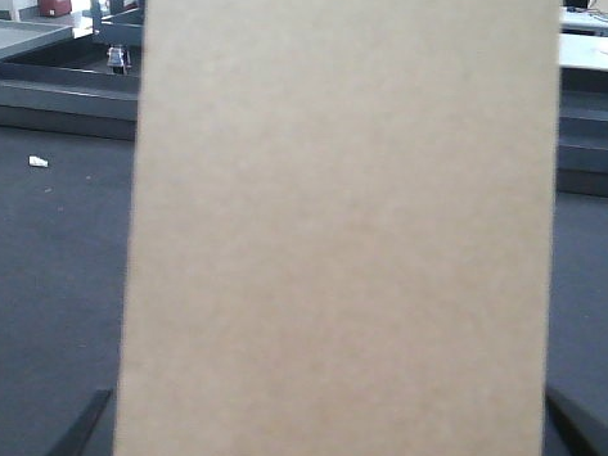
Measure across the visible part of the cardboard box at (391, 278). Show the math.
Actual span ≈ 5.6 cm
Endpoints: (129, 265), (547, 287)
Span in pixels = sqrt((547 - 129)^2 + (287 - 265)^2) = 419 px
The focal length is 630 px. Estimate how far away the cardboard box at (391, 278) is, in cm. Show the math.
Depth = focal length * actual span / span in pixels = 630 * 5.6 / 419 = 8.4 cm
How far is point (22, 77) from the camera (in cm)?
133.2
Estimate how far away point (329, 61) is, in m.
0.086
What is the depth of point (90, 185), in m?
0.992
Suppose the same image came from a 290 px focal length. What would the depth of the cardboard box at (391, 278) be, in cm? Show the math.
Depth = focal length * actual span / span in pixels = 290 * 5.6 / 419 = 3.9 cm
